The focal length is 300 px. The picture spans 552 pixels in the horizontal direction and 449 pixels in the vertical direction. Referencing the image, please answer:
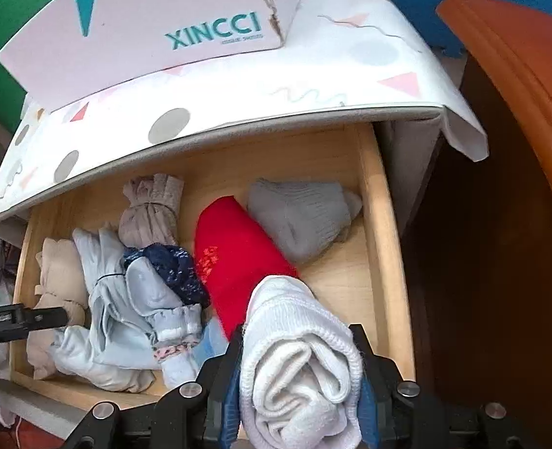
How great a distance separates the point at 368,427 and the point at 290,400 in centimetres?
2.6

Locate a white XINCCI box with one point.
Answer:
(164, 7)

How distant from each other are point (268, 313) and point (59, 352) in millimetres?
252

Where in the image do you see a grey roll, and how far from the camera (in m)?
(300, 216), 0.238 m

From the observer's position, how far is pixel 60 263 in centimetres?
26.8

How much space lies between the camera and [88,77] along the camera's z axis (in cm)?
21.7

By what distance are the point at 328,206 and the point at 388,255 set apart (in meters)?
0.07

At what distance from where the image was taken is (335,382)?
8.2cm

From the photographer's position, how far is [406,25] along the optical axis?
0.570ft

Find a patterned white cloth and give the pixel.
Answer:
(340, 70)

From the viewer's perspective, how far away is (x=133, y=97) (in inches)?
8.13

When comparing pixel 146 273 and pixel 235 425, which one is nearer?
pixel 235 425

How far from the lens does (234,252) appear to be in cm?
21.8

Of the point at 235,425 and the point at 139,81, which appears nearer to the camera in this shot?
the point at 235,425

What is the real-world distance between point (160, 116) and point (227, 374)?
0.17 m

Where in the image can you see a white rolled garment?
(300,383)

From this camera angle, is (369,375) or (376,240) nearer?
(369,375)

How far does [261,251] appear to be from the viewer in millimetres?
217

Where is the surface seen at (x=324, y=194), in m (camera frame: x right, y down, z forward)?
(0.039, -0.025, 0.242)

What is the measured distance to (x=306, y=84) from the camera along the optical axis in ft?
0.53

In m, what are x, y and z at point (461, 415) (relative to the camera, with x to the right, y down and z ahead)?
(0.051, 0.052, 0.058)
